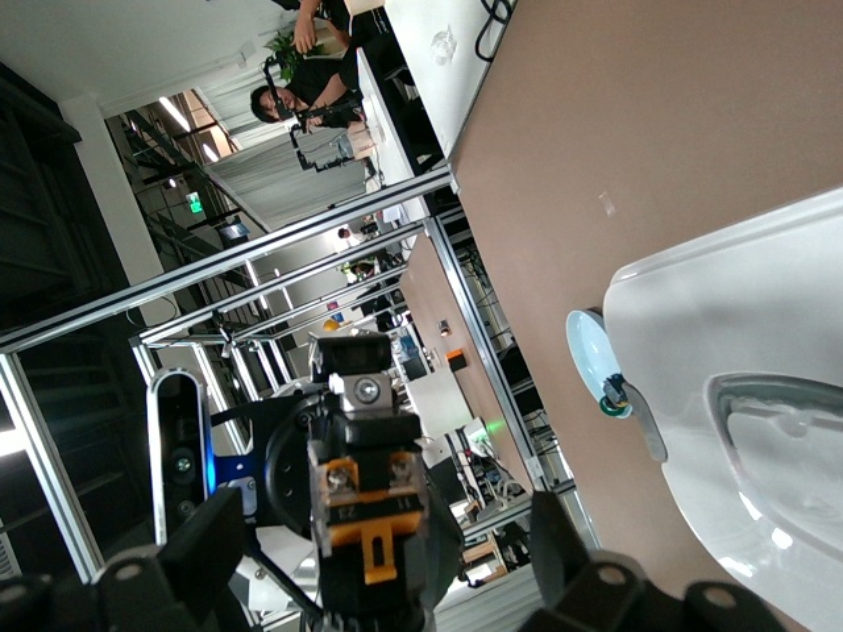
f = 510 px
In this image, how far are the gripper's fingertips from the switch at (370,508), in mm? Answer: 8
